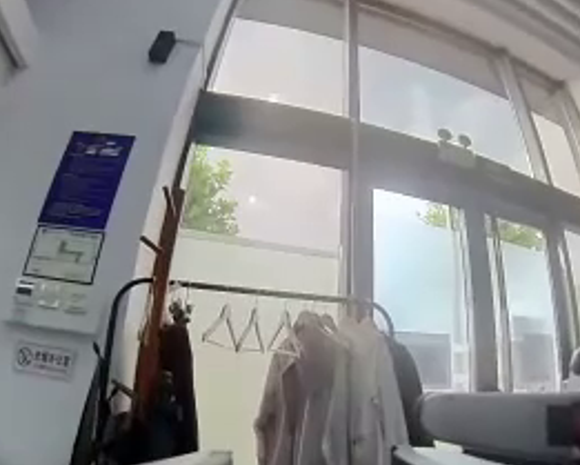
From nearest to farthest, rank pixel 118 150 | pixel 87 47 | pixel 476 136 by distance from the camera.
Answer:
pixel 118 150 → pixel 87 47 → pixel 476 136

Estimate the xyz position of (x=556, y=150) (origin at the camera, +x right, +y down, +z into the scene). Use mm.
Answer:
(2751, -974, 2945)

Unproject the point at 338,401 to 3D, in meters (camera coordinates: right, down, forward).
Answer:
(0.141, 0.495, 0.894)

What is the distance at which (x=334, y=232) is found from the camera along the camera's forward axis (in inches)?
74.86

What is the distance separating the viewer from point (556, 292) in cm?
203.8

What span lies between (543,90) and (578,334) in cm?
308.9

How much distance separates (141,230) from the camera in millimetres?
1279

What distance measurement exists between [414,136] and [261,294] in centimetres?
160.0

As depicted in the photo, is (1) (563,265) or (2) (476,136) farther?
(2) (476,136)

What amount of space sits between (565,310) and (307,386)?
2.214 metres

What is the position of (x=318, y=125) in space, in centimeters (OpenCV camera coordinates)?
(17.0, -65.4, 204.0)

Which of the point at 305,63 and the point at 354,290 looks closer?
the point at 354,290

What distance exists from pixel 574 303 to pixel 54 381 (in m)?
3.173

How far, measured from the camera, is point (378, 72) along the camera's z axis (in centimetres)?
261.0

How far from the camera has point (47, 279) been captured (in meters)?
1.124

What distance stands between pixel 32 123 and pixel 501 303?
277.6 centimetres

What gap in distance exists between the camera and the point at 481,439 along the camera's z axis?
0.416 feet

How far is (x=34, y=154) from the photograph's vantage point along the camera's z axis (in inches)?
52.31

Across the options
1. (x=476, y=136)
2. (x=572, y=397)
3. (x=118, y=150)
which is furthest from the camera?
(x=476, y=136)

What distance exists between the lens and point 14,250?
1.143 meters

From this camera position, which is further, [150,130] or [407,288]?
[407,288]

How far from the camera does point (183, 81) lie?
5.381 ft

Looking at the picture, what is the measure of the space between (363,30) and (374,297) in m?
2.455
